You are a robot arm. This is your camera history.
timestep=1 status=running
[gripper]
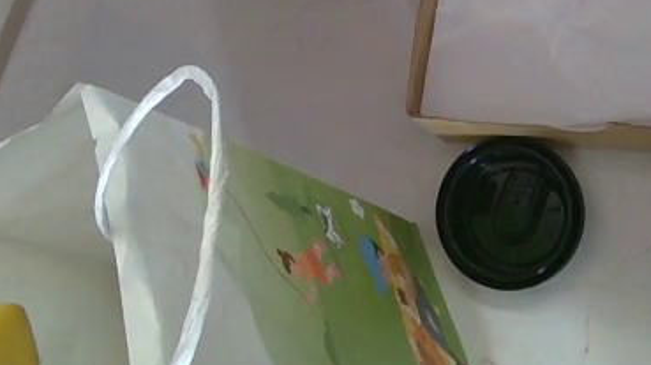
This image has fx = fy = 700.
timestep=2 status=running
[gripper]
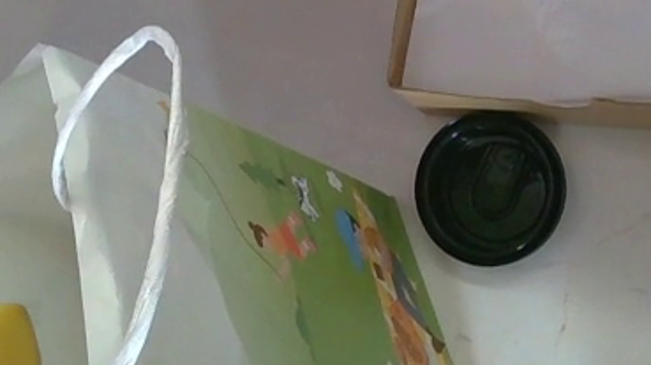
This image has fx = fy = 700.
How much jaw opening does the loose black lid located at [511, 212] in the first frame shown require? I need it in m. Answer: about 0.088 m
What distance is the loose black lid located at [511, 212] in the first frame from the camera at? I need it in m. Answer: about 0.420 m
